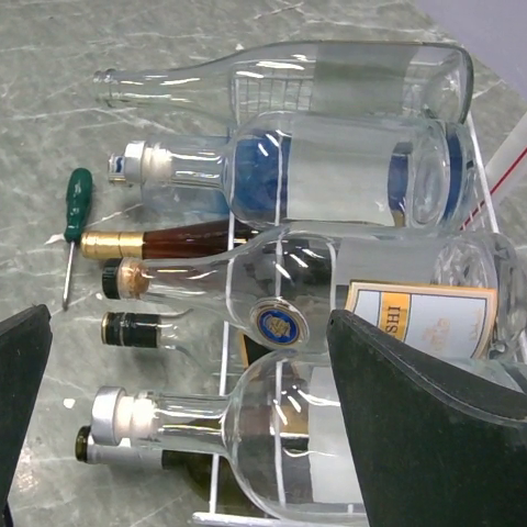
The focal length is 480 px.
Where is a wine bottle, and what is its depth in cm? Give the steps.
Position in the image: (433, 284)
Edges: (103, 273), (526, 298)
Size in the image = sqrt((526 - 103)^2 + (298 - 273)^2) = 424 px
Physical size: about 25.4 cm
Distance = focal length * physical size / size in the image = 480 * 25.4 / 424 = 28.8 cm
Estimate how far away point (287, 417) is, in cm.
25.0
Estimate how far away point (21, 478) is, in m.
0.40
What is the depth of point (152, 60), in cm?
64.2
